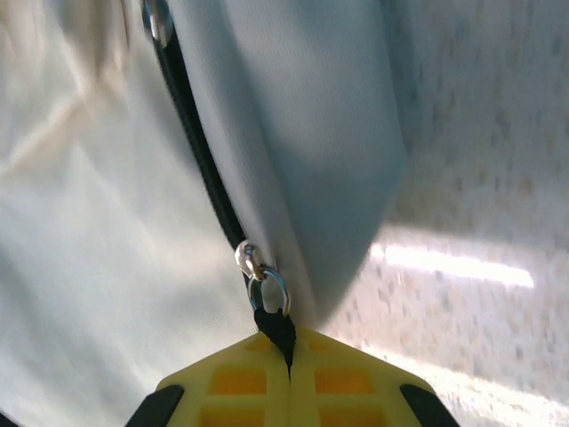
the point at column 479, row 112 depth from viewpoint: 0.090 meters
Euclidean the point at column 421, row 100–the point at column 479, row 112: 0.015 meters
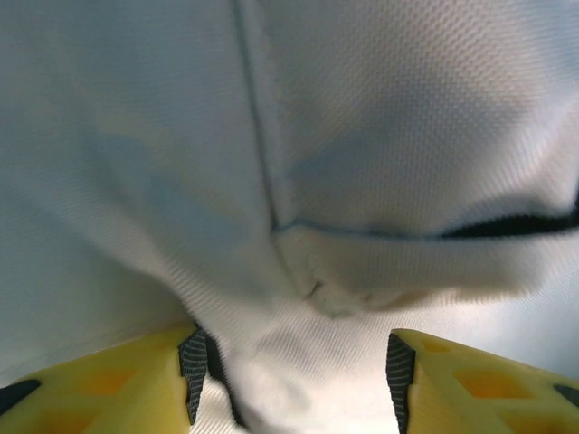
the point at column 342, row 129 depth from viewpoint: 0.078 meters
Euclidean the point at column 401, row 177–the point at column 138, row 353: 0.069 meters
